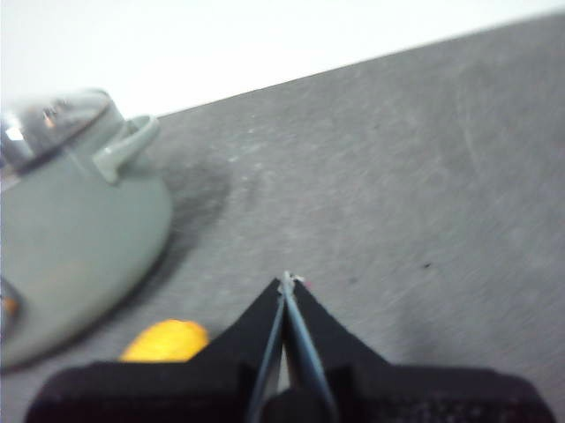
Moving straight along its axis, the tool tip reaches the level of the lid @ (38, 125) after 293 mm.
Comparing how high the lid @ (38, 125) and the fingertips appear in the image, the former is higher.
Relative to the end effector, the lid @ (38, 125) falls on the left.
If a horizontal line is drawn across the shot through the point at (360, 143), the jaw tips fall below it.
